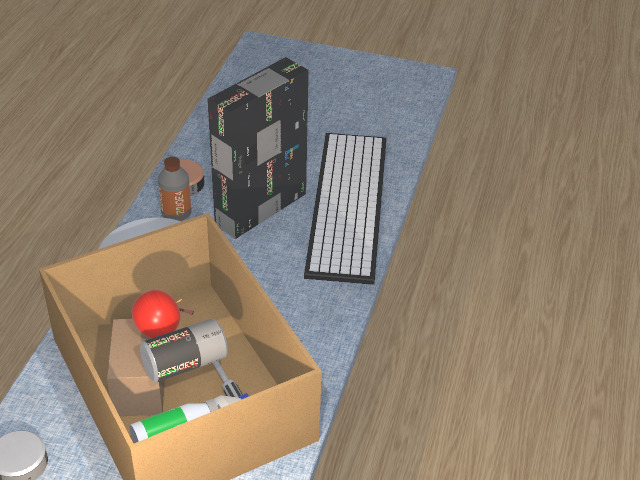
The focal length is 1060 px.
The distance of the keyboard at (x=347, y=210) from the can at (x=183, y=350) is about 0.58 m.
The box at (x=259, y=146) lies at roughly 1.93 m from the camera.
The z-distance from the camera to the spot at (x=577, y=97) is 3.54 m.
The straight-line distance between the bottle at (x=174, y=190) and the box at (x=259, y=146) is 0.20 m.
